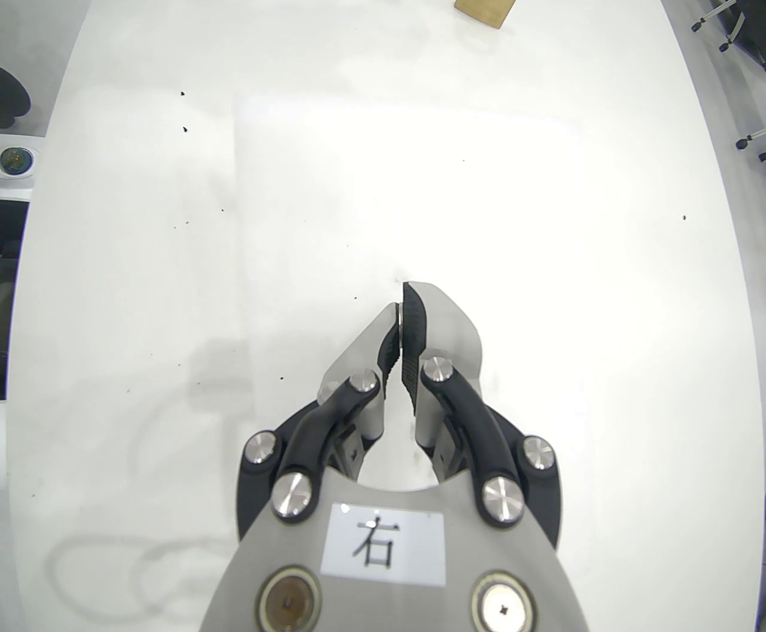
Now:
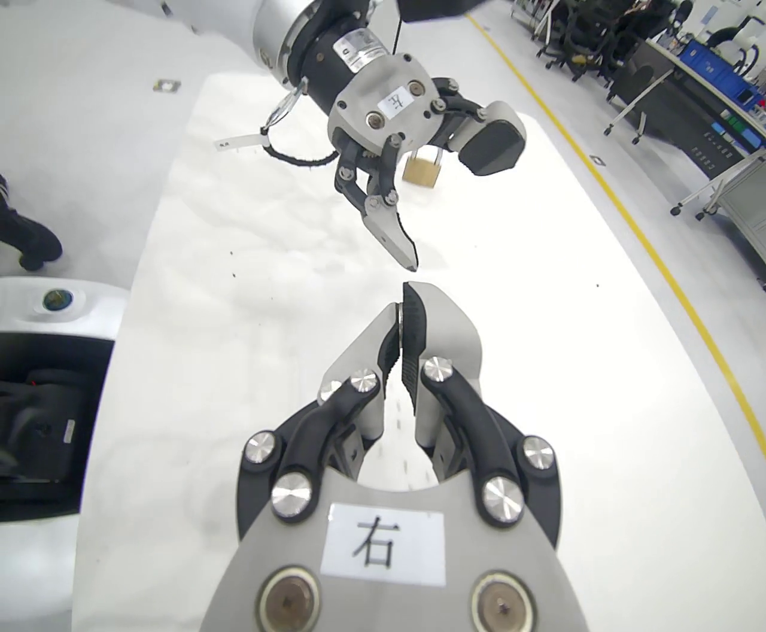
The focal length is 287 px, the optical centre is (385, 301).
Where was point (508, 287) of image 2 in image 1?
[577, 201]
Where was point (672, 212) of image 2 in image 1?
[738, 144]
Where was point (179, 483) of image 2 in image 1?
[117, 415]
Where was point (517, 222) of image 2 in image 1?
[607, 107]
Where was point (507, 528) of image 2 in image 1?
on the gripper
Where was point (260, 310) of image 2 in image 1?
[222, 191]
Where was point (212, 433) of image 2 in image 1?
[156, 357]
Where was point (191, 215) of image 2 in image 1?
[129, 34]
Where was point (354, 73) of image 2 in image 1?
out of view
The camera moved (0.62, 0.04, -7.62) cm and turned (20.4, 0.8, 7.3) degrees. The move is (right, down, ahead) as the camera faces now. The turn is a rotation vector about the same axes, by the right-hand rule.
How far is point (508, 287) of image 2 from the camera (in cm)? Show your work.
Match in image 1: (577, 201)
Lens distortion: small
Without the rotation = (577, 201) rotated by (-20.4, -0.8, -7.3) degrees = (552, 286)
Shift in x = 552 - 508 = 44 px
Pixels from centre = 552 - 385 = 167 px
Depth = (focal length · move right - pixels from centre · move ahead) / shift = (287 · 0.62 - 167 · (-7.62)) / 44 = (177.94 - (-1272.54)) / 44 = 1450.48 / 44 = 33.0 cm
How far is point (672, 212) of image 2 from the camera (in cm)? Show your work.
Match in image 1: (738, 144)
Lens distortion: too large to triangulate
Depth by eye ≈ 200.5 cm
